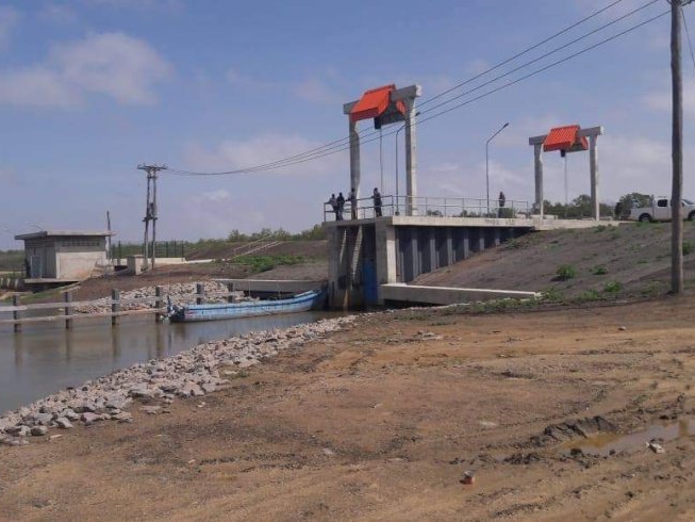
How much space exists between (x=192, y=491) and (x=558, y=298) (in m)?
18.6

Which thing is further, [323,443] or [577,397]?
[577,397]

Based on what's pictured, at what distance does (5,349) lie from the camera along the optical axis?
85.9 ft

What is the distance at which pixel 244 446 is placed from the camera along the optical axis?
29.9 ft

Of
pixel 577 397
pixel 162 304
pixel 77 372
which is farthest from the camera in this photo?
pixel 162 304

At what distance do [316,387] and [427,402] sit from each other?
2319 millimetres

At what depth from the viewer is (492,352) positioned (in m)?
15.4

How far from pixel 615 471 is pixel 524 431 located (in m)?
1.84

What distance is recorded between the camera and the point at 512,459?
315 inches

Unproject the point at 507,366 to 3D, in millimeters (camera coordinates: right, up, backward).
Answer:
(2762, -1834, -13290)

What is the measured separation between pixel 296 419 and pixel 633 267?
20.6 metres

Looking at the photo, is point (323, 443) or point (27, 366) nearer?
point (323, 443)

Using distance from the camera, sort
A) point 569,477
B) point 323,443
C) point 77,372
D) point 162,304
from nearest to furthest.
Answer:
1. point 569,477
2. point 323,443
3. point 77,372
4. point 162,304

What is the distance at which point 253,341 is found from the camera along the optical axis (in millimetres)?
20398

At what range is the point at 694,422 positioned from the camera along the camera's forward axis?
30.3ft

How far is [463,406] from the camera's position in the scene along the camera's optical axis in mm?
10597

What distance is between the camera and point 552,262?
32.4 meters

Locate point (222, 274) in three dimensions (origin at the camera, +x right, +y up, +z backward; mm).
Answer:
(-8324, -889, -50811)

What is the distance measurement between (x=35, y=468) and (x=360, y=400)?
4597mm

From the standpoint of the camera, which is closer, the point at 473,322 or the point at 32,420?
the point at 32,420

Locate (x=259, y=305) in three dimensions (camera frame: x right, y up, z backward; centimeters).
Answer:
(-416, -208, -3585)

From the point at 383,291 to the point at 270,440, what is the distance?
2504cm

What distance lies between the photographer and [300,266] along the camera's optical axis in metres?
49.5
